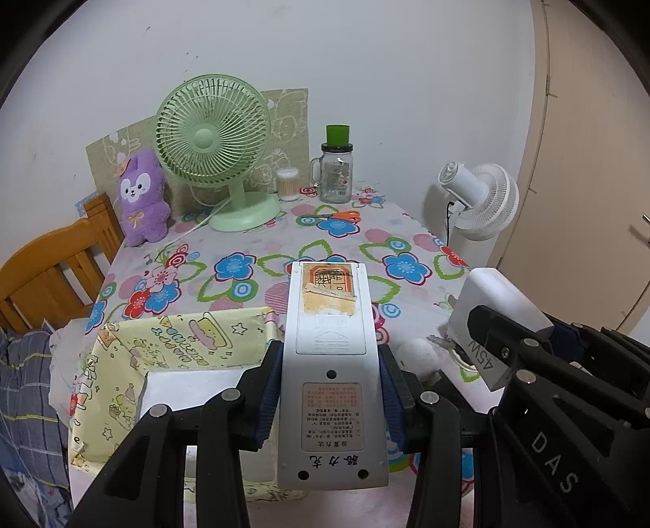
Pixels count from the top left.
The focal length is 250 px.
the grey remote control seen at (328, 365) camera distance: 10.4 cm
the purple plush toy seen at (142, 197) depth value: 41.7 cm
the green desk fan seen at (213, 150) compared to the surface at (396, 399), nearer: the surface at (396, 399)
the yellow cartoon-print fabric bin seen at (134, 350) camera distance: 20.9 cm
